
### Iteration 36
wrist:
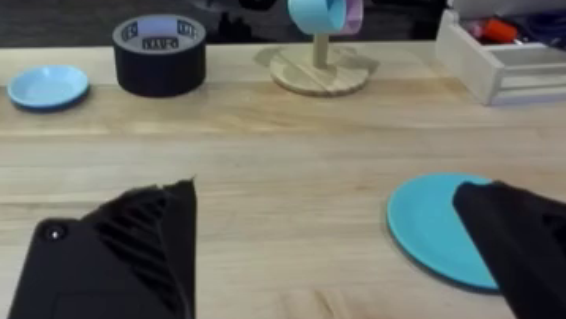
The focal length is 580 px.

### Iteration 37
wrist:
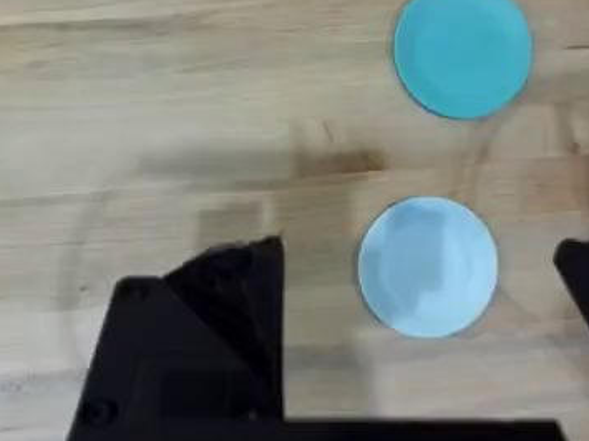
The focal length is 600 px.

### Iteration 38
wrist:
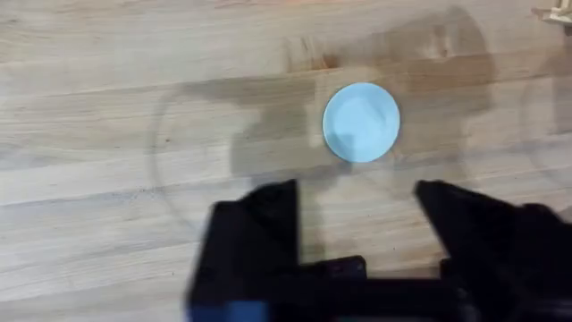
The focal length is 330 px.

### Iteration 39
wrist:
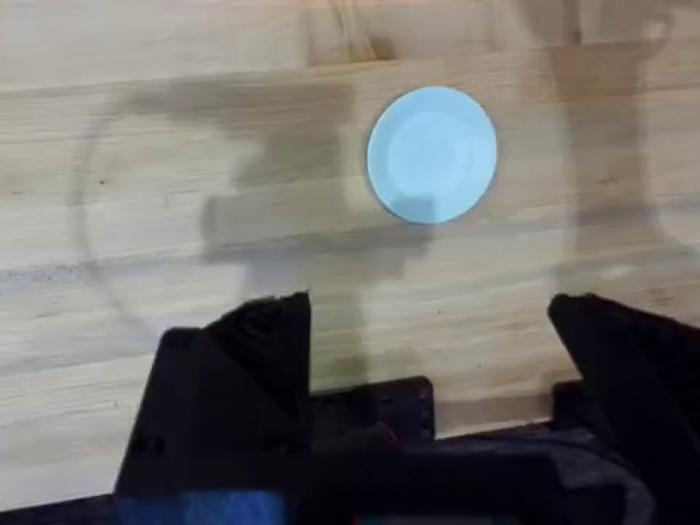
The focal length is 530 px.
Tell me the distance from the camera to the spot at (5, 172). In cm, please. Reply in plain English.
The camera is 40 cm from the spot at (5, 172).
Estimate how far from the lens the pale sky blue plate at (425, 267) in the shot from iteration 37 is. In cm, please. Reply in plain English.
Maybe 50 cm.
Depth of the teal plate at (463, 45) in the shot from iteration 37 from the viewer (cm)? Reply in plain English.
Approximately 50 cm.
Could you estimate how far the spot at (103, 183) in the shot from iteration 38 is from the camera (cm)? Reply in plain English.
The camera is 45 cm from the spot at (103, 183) in the shot from iteration 38.
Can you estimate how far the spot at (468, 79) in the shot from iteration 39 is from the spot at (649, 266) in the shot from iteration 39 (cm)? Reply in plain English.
My estimate is 26 cm.
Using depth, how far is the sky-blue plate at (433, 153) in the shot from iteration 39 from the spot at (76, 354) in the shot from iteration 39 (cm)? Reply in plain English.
roughly 36 cm
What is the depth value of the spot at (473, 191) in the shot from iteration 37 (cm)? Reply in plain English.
The depth is 50 cm.
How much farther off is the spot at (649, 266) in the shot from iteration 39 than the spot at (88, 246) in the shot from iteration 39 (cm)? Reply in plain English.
The gap is 11 cm.
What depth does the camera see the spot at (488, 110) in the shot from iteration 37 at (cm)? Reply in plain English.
It's about 50 cm away.
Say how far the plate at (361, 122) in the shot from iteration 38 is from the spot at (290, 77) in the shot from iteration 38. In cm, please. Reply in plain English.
Around 12 cm, point to point.
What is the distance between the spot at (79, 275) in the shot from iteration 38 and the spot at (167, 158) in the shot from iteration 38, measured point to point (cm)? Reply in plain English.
approx 21 cm
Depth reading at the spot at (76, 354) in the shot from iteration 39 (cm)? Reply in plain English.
Somewhere near 45 cm.
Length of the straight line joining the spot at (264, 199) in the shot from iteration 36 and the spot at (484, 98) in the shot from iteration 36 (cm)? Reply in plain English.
Roughly 26 cm.
